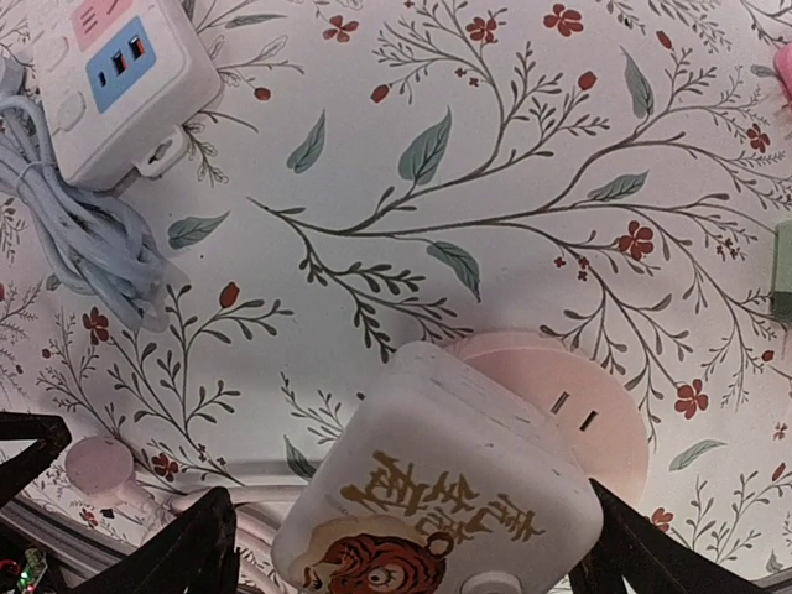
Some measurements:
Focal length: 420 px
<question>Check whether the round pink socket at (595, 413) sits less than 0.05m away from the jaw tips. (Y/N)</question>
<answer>N</answer>
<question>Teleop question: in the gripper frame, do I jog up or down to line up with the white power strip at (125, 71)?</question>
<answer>up</answer>
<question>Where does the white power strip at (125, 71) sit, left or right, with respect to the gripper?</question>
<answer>left</answer>
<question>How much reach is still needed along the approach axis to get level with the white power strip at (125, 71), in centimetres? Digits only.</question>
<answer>9.3</answer>
